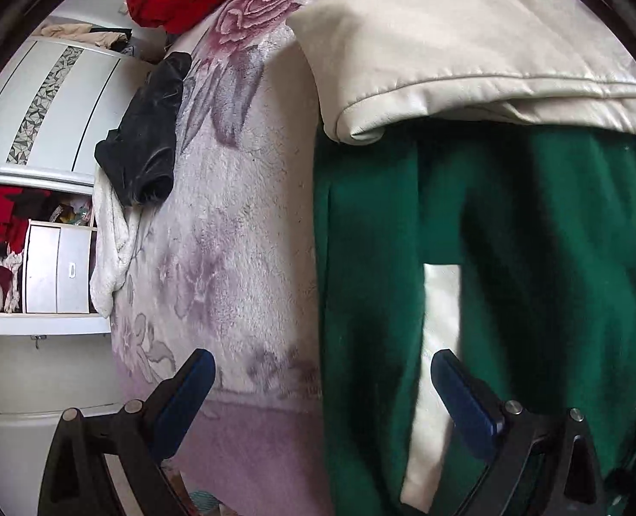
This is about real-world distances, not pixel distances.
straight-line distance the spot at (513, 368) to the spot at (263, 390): 20.7 cm
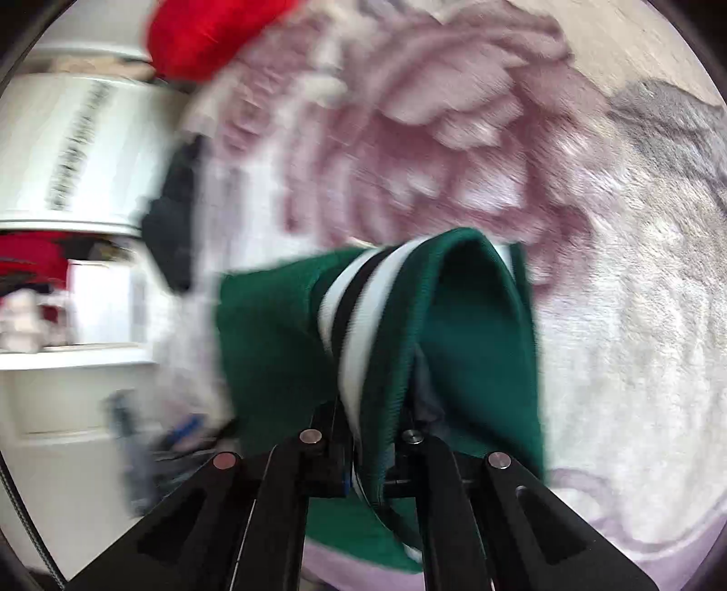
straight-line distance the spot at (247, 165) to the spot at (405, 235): 39.1 cm
